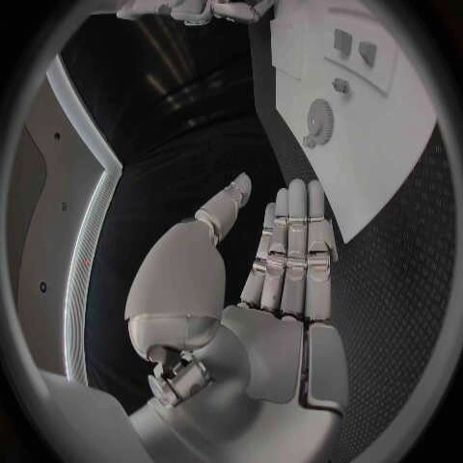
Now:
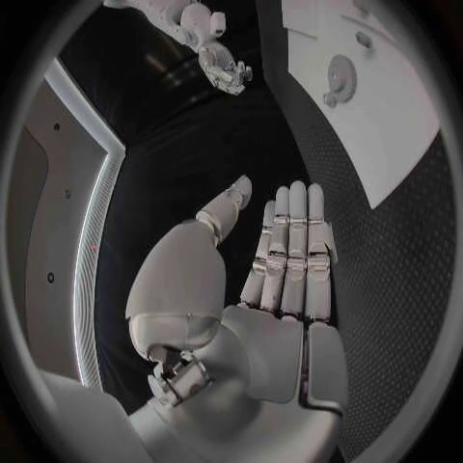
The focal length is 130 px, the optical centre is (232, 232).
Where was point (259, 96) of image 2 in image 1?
[252, 123]
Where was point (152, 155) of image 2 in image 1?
[148, 177]
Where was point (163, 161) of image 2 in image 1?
[158, 184]
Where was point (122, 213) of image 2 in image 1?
[115, 231]
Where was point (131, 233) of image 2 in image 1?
[124, 253]
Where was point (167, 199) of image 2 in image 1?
[160, 222]
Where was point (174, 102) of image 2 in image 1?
[170, 126]
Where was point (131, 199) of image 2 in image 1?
[125, 218]
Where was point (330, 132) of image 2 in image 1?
[310, 171]
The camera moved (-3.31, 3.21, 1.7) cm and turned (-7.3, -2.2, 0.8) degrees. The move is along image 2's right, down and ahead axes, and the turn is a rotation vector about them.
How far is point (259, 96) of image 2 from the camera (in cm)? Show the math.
In image 1: (252, 123)
Lens distortion: too large to triangulate
Depth ≈ 95.8 cm
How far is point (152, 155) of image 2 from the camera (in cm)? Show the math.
In image 1: (148, 177)
Lens distortion: too large to triangulate
Depth ≈ 111.7 cm
